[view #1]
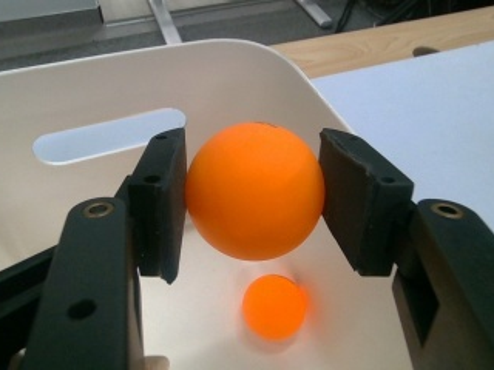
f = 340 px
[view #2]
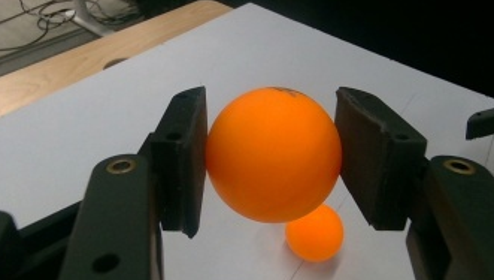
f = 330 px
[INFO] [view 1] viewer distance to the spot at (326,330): 21.0 cm
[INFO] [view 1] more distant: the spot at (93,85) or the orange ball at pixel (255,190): The spot at (93,85)
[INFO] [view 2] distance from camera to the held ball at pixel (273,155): 8.6 cm
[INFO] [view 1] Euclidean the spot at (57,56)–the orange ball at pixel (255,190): 161.5 cm
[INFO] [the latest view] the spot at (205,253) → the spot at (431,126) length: 28.5 cm
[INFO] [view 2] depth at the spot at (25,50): 161.7 cm
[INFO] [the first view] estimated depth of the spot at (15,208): 18.2 cm
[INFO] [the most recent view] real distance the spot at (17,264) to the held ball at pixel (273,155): 6.0 cm
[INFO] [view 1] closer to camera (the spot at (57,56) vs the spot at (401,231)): The spot at (401,231)
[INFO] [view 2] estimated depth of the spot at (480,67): 91.2 cm
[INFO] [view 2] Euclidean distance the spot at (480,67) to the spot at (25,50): 192.1 cm
